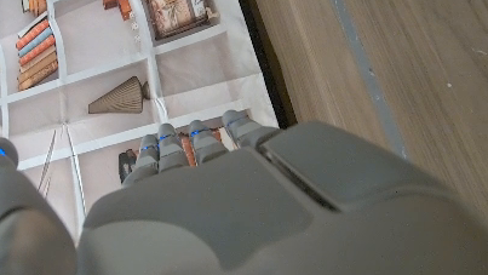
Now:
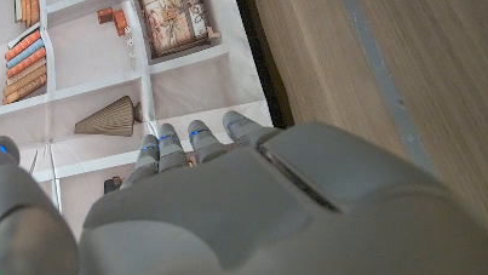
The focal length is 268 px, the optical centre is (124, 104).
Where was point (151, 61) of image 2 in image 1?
[156, 42]
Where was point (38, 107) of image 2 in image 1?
[52, 91]
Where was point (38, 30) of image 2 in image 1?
[46, 19]
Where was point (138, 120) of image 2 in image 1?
[147, 98]
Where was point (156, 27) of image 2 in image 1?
[159, 10]
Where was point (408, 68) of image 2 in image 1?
[375, 42]
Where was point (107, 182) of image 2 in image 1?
[121, 155]
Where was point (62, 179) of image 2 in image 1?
[80, 155]
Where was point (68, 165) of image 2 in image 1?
[85, 142]
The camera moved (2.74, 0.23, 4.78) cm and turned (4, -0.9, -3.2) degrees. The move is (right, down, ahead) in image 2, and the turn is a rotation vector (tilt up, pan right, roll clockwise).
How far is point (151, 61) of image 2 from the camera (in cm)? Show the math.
Match in image 1: (156, 42)
Lens distortion: small, but non-square pixels can throw off triangulation
Estimated depth ~ 51.8 cm
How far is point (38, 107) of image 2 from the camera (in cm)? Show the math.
Match in image 1: (52, 91)
Lens distortion: small
Corrected for the turn = (52, 91) rotated by (-4, 0.9, 3.2) degrees = (57, 106)
Shift in x = 57 - 38 = 19 px
Pixels from centre = 57 - 124 = -67 px
Depth = (focal length * move right - pixels from centre * move ahead) / shift = (268 * 2.74 - (-67) * 4.78) / 19 = (734.32 - (-320.26)) / 19 = 1054.58 / 19 = 55.5 cm
